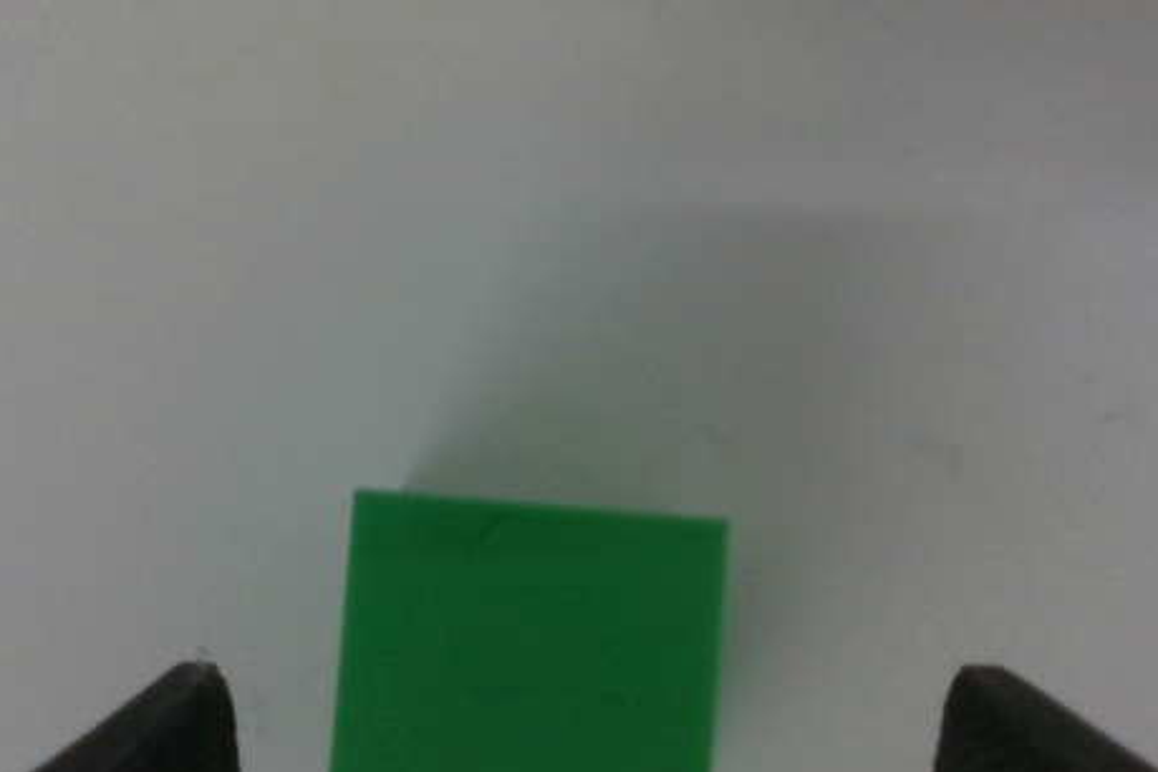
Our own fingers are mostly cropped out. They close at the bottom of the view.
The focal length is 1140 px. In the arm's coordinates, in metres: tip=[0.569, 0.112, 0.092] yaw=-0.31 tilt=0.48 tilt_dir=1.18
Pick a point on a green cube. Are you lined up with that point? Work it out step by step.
Green cube: pixel (533, 609)
Spot straight below the gripper: (555, 738)
Gap right in the picture ~ -0.003 m
Gap up in the picture ~ 0.017 m
Picture right, in the arm's axes = (cos(yaw), sin(yaw)) = (cos(-0.31), sin(-0.31)) = (0.952, -0.305)
Picture up, in the arm's axes = (-sin(yaw), cos(yaw)) = (0.305, 0.952)
Move = gap right * picture right + gap up * picture up = -0.003 * (0.952, -0.305) + 0.017 * (0.305, 0.952) = (0.002, 0.017) m
New position = tip + move = (0.569, 0.112) + (0.002, 0.017) = (0.571, 0.129) m
Distance to move = sqrt(0.002**2 + 0.017**2) = 0.017 m
Lined up (within 0.02 m)? 0.017 < 0.02, so yes
